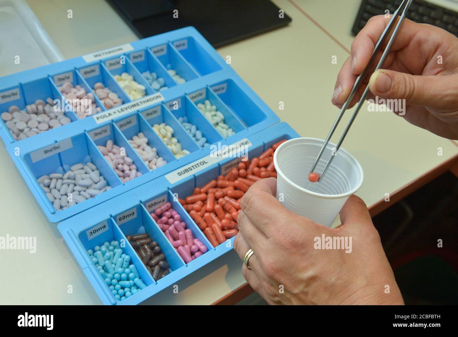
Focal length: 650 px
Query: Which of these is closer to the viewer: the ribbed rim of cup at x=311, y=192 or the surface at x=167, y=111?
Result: The nearer one is the ribbed rim of cup at x=311, y=192.
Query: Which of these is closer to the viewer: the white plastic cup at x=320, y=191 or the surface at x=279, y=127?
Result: The nearer one is the white plastic cup at x=320, y=191.
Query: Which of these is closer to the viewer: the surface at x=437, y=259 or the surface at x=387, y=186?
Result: The nearer one is the surface at x=387, y=186.
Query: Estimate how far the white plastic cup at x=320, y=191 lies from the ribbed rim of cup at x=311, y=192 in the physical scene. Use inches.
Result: It comes to 2.7 inches.
